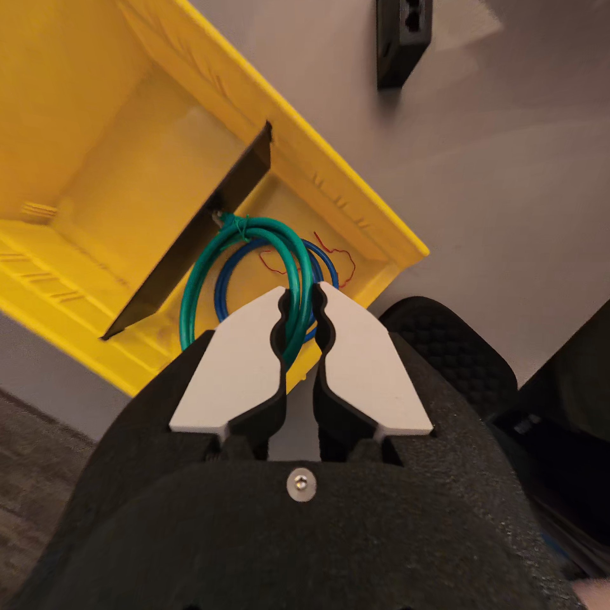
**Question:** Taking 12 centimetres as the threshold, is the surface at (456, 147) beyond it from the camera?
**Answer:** Yes

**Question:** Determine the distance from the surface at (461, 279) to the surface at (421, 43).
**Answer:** 20.5 centimetres

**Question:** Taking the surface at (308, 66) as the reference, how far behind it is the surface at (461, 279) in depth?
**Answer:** 4.6 centimetres

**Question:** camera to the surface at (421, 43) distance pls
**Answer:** 18.7 centimetres

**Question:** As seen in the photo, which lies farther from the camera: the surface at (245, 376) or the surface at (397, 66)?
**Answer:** The surface at (397, 66)

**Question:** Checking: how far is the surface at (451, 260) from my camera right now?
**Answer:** 27.3 centimetres

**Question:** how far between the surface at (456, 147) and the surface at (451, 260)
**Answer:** 10.9 centimetres

